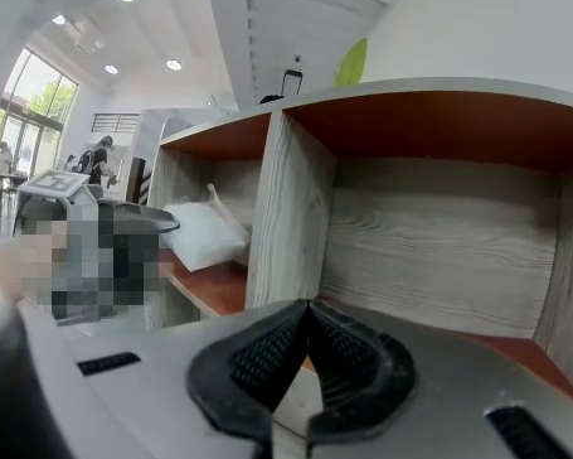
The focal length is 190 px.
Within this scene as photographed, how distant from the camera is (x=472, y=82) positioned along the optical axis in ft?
0.201

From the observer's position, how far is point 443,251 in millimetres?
178

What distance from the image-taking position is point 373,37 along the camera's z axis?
950mm

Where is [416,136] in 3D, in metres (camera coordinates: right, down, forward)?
(0.122, -0.087, 0.142)

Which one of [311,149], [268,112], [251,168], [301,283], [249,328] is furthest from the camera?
[251,168]

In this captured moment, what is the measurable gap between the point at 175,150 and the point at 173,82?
580.5 cm

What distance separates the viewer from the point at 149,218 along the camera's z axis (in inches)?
8.09

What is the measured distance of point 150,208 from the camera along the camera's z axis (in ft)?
0.706

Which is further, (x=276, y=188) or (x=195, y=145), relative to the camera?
(x=195, y=145)

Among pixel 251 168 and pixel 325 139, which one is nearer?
pixel 325 139

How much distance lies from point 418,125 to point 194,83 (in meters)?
6.083

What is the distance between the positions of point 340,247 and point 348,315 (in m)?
0.174

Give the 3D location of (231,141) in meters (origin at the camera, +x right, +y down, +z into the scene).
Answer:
(-0.083, -0.125, 0.258)

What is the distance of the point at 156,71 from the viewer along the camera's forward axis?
3.487 metres

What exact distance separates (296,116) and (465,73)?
73.7 cm

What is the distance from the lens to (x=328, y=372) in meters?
0.093

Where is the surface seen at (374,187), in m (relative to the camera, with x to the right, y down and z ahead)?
(0.115, -0.054, 0.227)

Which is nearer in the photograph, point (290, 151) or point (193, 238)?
point (290, 151)

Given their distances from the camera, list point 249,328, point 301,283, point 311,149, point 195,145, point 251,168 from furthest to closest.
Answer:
1. point 251,168
2. point 195,145
3. point 301,283
4. point 311,149
5. point 249,328

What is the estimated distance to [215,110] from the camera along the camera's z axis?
187.67 inches

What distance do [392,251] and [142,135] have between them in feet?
11.196

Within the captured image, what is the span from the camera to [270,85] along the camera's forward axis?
2.195 metres

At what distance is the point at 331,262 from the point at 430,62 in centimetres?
95.2
